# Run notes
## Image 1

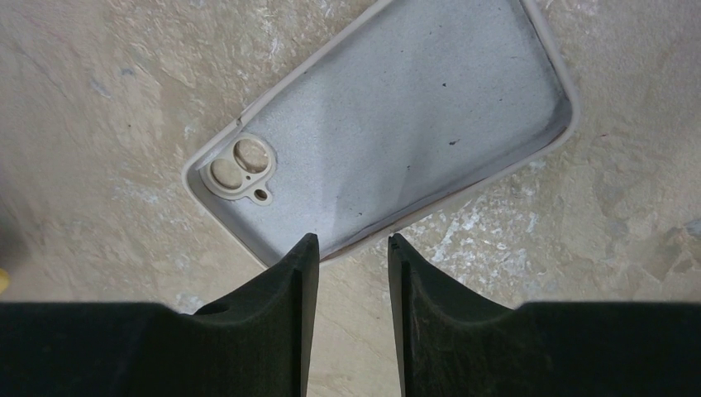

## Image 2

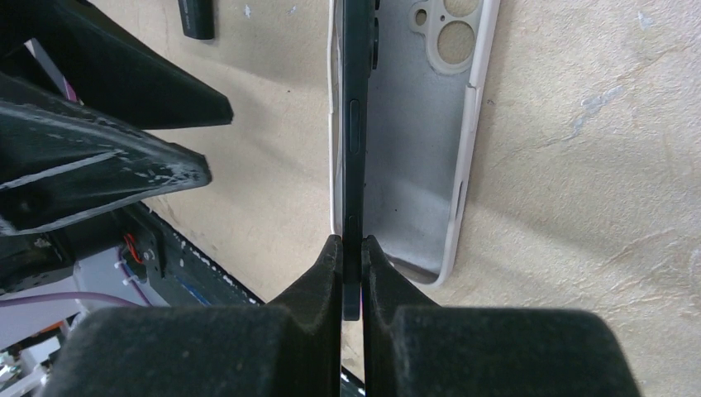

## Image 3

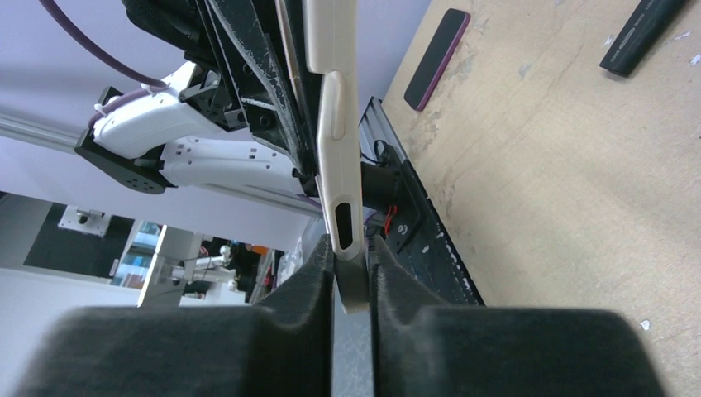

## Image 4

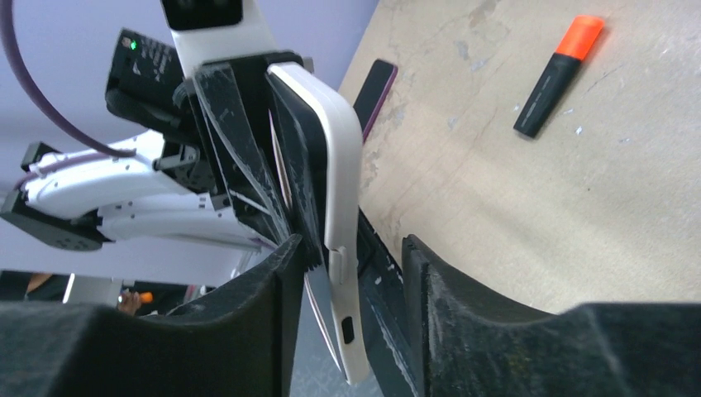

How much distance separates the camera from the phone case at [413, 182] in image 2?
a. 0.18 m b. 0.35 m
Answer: a
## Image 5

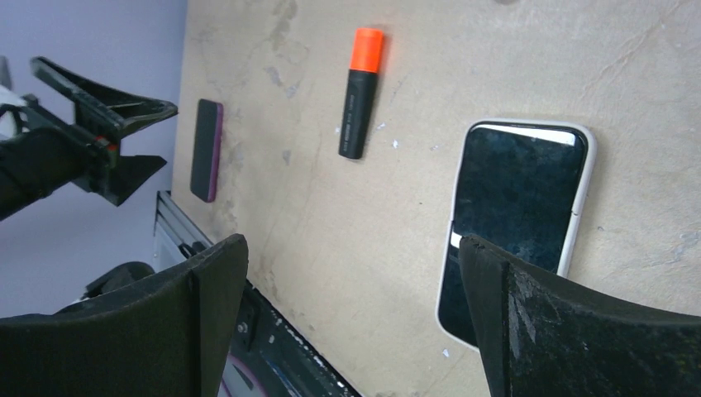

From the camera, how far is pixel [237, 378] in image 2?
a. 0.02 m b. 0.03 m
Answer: b
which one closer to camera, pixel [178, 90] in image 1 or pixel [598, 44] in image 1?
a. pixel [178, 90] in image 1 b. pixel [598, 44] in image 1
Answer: b
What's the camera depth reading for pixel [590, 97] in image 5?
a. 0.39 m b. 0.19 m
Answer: b
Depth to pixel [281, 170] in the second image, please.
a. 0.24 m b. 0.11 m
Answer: a
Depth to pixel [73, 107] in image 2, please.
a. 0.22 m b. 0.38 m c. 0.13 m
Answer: c
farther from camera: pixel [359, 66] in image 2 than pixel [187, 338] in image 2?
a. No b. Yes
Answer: b
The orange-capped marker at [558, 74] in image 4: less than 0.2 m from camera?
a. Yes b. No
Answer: b
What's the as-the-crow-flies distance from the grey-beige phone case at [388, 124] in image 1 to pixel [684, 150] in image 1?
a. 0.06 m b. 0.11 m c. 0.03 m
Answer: b
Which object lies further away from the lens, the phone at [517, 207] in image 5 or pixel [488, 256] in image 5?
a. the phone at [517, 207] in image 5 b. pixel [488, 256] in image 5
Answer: a
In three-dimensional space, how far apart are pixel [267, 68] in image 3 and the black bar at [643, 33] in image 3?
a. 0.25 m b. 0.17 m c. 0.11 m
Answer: a
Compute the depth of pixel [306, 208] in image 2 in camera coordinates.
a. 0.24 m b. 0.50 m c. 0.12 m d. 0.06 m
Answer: a
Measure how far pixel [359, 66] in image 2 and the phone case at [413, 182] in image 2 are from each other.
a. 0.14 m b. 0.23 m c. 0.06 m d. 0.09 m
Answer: d
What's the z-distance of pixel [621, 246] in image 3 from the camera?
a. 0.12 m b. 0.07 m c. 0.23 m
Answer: c
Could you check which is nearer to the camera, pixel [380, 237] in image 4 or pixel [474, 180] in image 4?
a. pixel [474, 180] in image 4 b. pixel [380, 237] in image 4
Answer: a
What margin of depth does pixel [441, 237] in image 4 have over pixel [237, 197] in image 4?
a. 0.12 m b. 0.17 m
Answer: b
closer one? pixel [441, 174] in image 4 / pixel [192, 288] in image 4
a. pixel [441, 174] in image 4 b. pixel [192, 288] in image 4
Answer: a
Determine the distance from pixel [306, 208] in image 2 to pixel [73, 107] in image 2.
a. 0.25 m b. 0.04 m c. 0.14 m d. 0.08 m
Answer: c
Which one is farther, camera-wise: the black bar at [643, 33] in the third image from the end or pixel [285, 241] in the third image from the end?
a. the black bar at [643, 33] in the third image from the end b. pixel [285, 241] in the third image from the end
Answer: b
